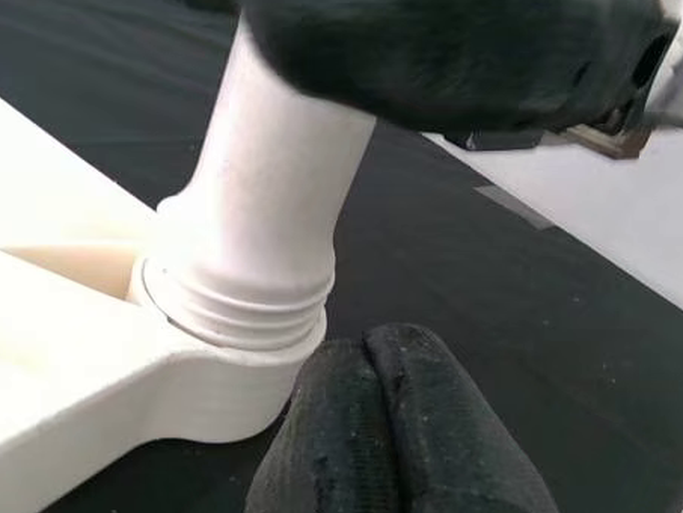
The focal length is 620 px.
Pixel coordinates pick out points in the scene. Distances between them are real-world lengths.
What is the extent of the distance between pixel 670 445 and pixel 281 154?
30.3 cm

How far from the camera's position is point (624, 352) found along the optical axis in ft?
1.373

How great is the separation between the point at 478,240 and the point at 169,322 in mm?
324

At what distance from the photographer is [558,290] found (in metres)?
0.460

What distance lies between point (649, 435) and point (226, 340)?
10.60 inches

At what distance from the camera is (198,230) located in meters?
0.189

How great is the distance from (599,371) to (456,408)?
35.0cm

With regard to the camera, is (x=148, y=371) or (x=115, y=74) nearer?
(x=148, y=371)

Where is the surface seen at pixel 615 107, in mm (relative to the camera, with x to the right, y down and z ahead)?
(66, -35, 150)

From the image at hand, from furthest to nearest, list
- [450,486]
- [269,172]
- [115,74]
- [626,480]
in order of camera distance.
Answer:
[115,74] → [626,480] → [269,172] → [450,486]

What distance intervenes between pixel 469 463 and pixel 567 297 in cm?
42.0

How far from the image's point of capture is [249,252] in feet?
0.616

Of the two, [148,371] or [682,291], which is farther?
[682,291]

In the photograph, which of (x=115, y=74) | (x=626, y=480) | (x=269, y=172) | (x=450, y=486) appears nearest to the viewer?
(x=450, y=486)

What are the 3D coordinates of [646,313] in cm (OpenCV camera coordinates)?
(24.3, 4.6, 49.1)

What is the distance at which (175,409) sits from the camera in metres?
0.204

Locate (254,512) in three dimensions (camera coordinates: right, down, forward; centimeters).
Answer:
(-1.0, 2.8, 6.5)

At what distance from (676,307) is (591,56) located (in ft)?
1.587

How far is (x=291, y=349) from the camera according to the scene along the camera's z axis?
21.2 centimetres

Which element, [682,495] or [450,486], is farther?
[682,495]

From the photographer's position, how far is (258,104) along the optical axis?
0.163 metres

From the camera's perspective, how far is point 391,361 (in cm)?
8.2

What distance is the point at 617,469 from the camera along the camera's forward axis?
0.311 m
